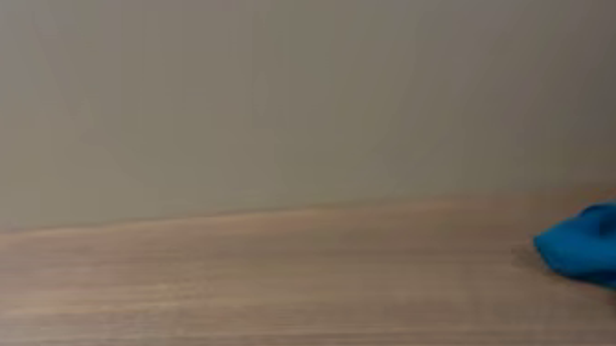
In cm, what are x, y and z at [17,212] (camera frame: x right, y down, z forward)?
(-32.6, 4.3, 62.9)

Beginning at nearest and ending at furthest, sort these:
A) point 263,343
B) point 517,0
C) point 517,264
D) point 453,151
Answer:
point 263,343 < point 517,264 < point 517,0 < point 453,151

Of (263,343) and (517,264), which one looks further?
(517,264)

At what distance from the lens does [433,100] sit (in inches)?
23.12

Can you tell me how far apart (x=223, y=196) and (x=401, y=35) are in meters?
0.232

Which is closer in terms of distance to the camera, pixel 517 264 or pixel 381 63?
pixel 517 264

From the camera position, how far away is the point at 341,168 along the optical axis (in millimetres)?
614

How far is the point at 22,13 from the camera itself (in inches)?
21.46

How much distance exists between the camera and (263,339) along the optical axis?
0.429 m

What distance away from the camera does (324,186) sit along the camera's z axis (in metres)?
0.622

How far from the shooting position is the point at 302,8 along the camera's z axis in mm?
551

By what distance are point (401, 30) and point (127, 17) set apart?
0.249 meters

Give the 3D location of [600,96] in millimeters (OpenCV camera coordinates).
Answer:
(258, -66, 589)

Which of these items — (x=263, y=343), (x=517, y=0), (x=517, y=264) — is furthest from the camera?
(x=517, y=0)

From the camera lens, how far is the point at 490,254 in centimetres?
51.9

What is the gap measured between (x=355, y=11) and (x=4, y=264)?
42.3 centimetres

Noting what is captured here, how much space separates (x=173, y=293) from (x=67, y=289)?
0.107m

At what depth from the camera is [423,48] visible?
1.864 ft

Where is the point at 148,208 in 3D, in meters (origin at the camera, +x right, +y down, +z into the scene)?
(-0.173, 0.038, 0.629)

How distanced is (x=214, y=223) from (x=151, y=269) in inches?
4.01

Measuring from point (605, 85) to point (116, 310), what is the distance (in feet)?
1.555

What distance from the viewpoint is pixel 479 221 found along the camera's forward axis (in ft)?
1.895
